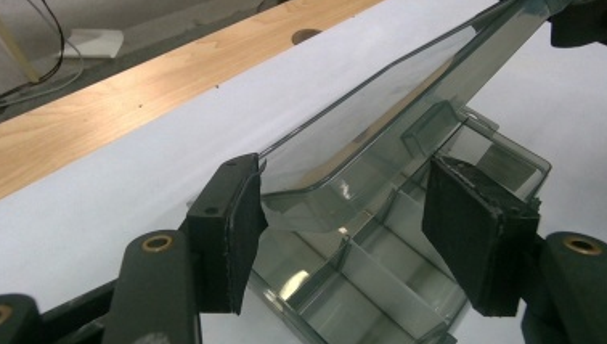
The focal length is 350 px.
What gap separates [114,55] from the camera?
144.5 centimetres

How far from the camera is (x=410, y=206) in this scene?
0.211 meters

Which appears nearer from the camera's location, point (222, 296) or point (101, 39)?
point (222, 296)

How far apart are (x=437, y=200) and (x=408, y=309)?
114 mm

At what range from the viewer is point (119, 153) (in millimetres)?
268

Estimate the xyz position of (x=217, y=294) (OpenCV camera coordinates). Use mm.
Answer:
(-18, 26, 75)

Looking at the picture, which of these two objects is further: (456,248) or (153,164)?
(153,164)

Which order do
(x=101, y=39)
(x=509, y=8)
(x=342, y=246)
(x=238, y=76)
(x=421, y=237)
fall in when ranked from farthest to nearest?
(x=101, y=39), (x=238, y=76), (x=421, y=237), (x=342, y=246), (x=509, y=8)

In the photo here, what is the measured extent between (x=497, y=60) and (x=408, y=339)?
0.509 ft

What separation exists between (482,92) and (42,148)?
15.96 inches

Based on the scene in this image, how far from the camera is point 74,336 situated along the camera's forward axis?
6.0cm

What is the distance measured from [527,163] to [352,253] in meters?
0.150

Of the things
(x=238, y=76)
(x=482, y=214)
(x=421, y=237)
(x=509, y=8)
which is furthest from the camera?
(x=238, y=76)

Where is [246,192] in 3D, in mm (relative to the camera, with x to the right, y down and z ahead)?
(-14, 5, 86)

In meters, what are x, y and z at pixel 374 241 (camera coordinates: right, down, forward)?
(0.049, 0.048, 0.237)

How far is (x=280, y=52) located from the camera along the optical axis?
0.401 meters

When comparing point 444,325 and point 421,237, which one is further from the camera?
point 421,237

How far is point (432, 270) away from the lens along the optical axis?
226 mm

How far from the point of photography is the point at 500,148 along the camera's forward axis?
0.253 meters

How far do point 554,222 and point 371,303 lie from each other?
160 mm

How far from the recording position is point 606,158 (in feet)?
0.987

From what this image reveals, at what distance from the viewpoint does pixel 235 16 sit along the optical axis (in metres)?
1.690

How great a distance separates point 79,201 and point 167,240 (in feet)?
0.694
